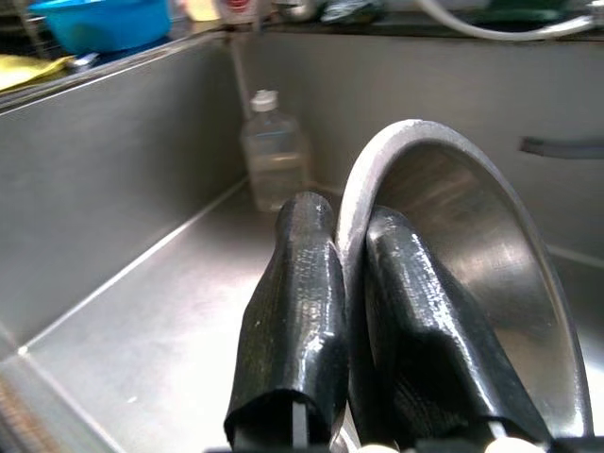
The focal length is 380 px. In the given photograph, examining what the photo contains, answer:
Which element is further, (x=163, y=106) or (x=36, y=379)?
(x=163, y=106)

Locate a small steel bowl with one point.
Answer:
[471, 284]

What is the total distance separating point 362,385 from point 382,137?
0.228 ft

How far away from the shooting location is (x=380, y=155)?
10.3 centimetres

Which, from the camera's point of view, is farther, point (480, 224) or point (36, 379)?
point (36, 379)

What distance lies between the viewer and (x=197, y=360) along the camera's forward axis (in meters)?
0.365

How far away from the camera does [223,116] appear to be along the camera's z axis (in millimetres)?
532

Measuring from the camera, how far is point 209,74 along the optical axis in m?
0.494

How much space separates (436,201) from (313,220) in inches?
3.80

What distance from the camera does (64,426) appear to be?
0.328 m

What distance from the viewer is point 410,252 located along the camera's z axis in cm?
7.0

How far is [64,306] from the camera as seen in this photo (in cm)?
42.7

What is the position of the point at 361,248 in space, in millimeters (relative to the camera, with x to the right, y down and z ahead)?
(13, 6, 81)

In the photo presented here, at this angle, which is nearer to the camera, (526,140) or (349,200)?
(349,200)

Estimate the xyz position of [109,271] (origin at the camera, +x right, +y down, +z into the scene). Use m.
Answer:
(-0.234, 0.061, 0.459)

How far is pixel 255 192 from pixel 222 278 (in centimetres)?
14.0

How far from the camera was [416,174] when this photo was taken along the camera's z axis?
14.2 centimetres

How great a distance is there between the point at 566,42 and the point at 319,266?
14.03 inches
